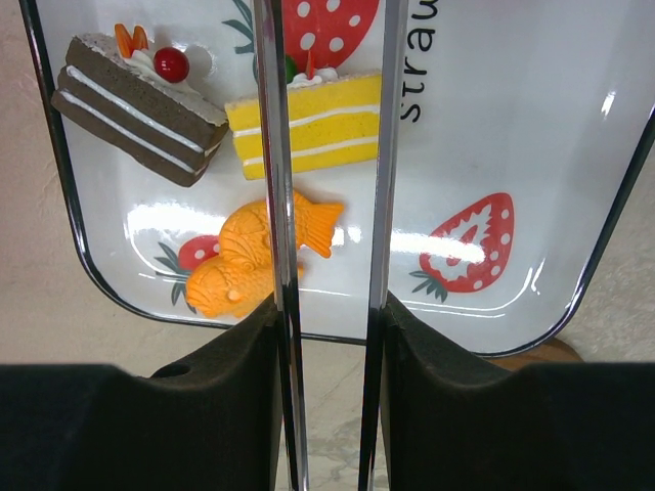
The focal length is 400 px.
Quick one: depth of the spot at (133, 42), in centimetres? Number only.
16.1
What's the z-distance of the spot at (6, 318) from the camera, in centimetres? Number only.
25.8
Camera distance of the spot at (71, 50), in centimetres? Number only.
15.4
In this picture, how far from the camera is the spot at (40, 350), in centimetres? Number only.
27.0
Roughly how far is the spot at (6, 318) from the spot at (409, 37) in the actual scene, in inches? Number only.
11.6
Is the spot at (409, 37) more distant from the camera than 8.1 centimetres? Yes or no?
yes
